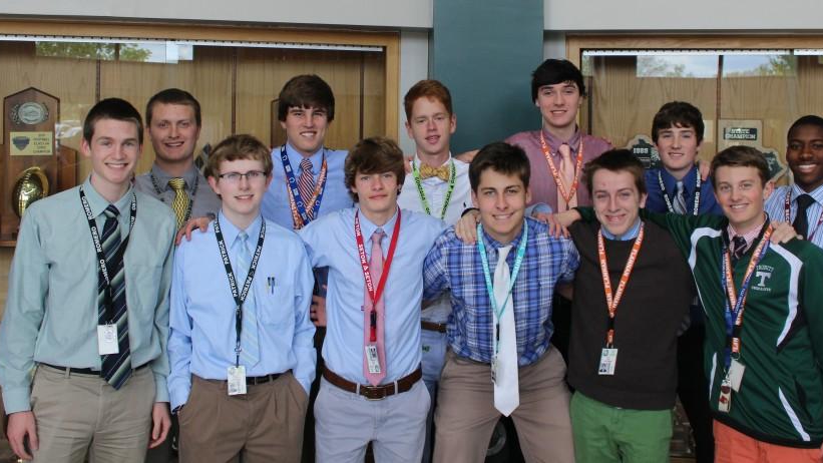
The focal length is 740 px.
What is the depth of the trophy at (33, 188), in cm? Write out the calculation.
Opposite edges: (11, 202), (46, 174)
Actual size ≈ 25.9 cm
Size in the image = sqrt((46 - 11)^2 + (202 - 174)^2) = 45 px
Depth = focal length * actual size / size in the image = 740 * 25.9 / 45 = 425.9 cm
